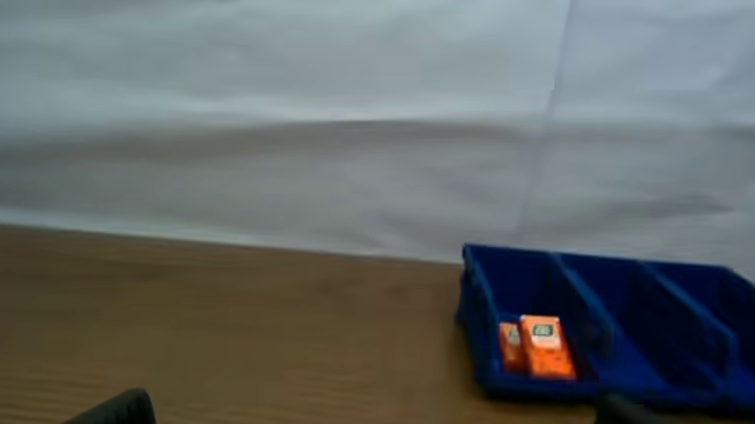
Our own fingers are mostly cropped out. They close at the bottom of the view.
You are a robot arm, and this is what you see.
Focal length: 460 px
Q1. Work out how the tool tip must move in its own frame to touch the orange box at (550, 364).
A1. The gripper should go 14.3 cm right, 18.2 cm down and 24.1 cm forward.

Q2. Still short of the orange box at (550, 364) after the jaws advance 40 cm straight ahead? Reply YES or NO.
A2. NO.

